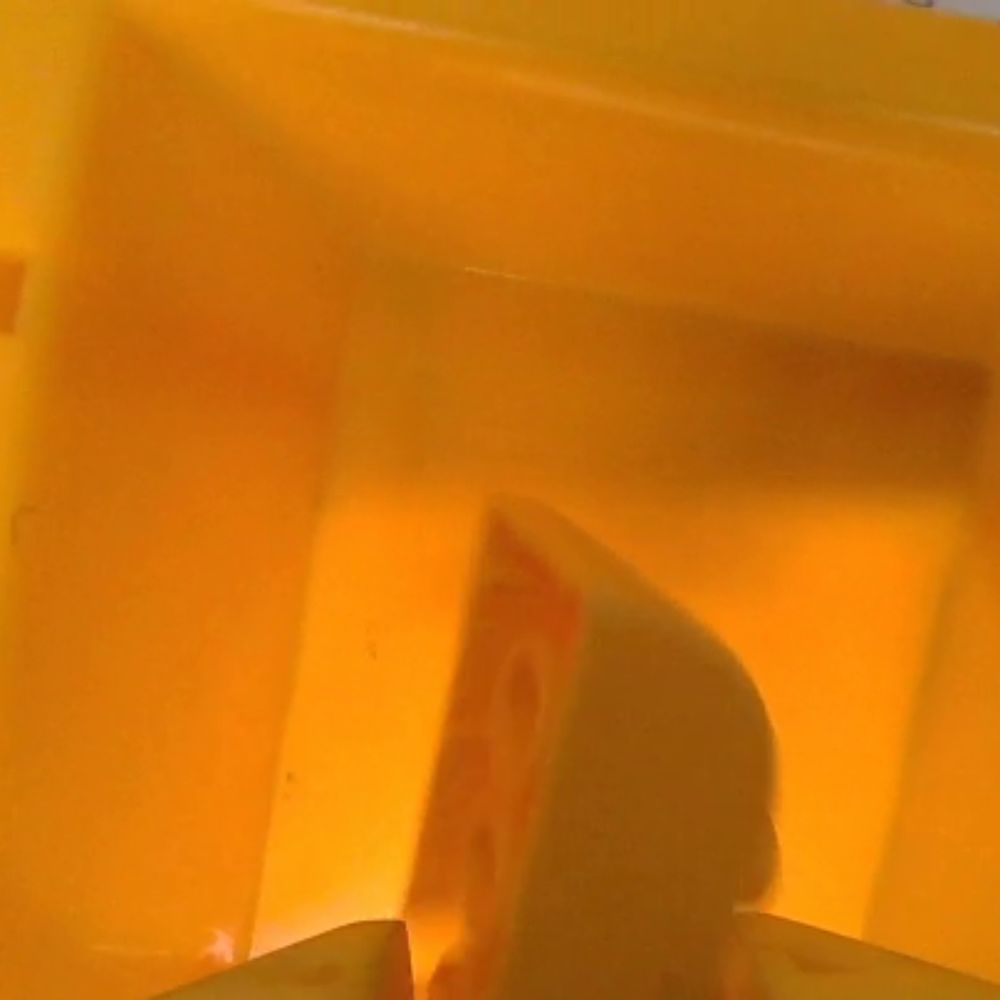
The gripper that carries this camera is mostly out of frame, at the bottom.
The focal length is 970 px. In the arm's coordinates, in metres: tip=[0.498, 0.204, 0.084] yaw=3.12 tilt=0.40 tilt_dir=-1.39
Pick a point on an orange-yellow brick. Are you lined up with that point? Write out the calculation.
Orange-yellow brick: pixel (595, 793)
Spot straight below the gripper: (564, 961)
Gap right in the picture ~ 0.004 m
Gap up in the picture ~ 0.024 m
Picture right, in the arm's axes = (cos(yaw), sin(yaw)) = (cos(3.12), sin(3.12)) = (-1.000, 0.022)
Picture up, in the arm's axes = (-sin(yaw), cos(yaw)) = (-0.022, -1.000)
Move = gap right * picture right + gap up * picture up = 0.004 * (-1.000, 0.022) + 0.024 * (-0.022, -1.000) = (-0.005, -0.024) m
New position = tip + move = (0.498, 0.204) + (-0.005, -0.024) = (0.493, 0.180) m
Length of the move = sqrt((-0.005)**2 + (-0.024)**2) = 0.025 m
Lined up (within 0.02 m)? 0.025 >= 0.02, so no
